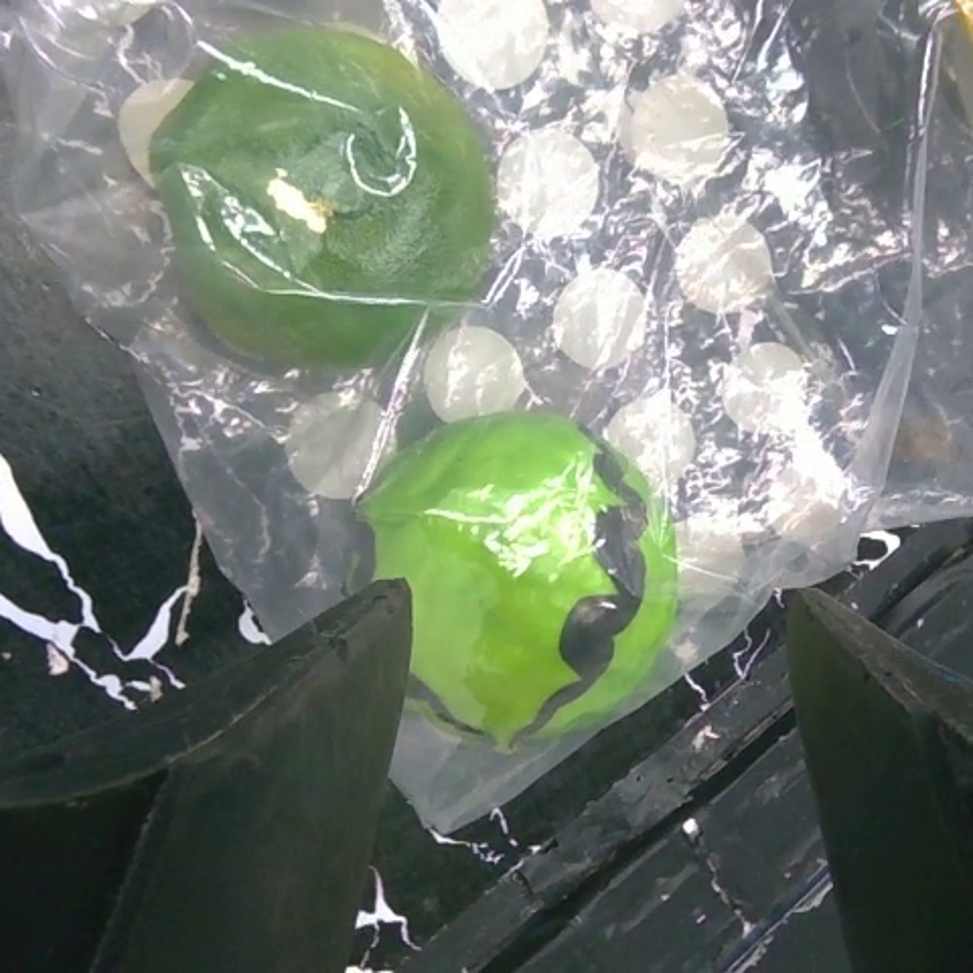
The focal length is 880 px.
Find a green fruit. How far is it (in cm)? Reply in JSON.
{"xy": [323, 177], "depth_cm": 17.2}
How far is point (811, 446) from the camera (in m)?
0.308
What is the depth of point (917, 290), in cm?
31.0
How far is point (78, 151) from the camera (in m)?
0.201
